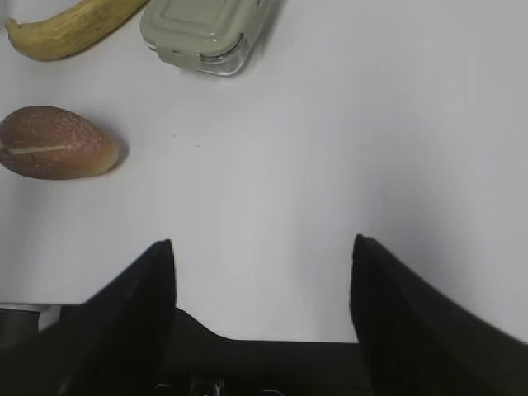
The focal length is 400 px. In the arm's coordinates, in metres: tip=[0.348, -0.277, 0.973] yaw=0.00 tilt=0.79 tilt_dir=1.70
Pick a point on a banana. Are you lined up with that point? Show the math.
Banana: pixel (58, 37)
Where the gripper would land if lowered vertically: (291, 306)
Gap right in the image ≈ -0.231 m
Gap up in the image ≈ 0.269 m
Image right, in the arm's axes = (cos(yaw), sin(yaw)) = (cos(0.00), sin(0.00)) = (1.000, 0.000)
Image up, in the arm's axes = (-sin(yaw), cos(yaw)) = (0.000, 1.000)
Move = gap right × image right + gap up × image up = -0.231 × (1.000, 0.000) + 0.269 × (0.000, 1.000) = (-0.231, 0.269) m
Goal = tip + move = (0.348, -0.277) + (-0.231, 0.269) = (0.117, -0.008) m
Length of the move = √((-0.231)² + 0.269²) = 0.355 m
Lined up (within 0.02 m)? 0.355 ≥ 0.02, so no
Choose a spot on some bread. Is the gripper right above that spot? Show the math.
Bread: pixel (50, 143)
Where the gripper would land if lowered vertically: (291, 306)
Gap right in the image ≈ -0.194 m
Gap up in the image ≈ 0.130 m
Image right, in the arm's axes = (cos(yaw), sin(yaw)) = (cos(0.00), sin(0.00)) = (1.000, 0.000)
Image up, in the arm's axes = (-sin(yaw), cos(yaw)) = (0.000, 1.000)
Move = gap right × image right + gap up × image up = -0.194 × (1.000, 0.000) + 0.130 × (0.000, 1.000) = (-0.194, 0.130) m
Goal = tip + move = (0.348, -0.277) + (-0.194, 0.130) = (0.154, -0.147) m
Length of the move = √((-0.194)² + 0.130²) = 0.234 m
Lined up (within 0.02 m)? 0.234 ≥ 0.02, so no
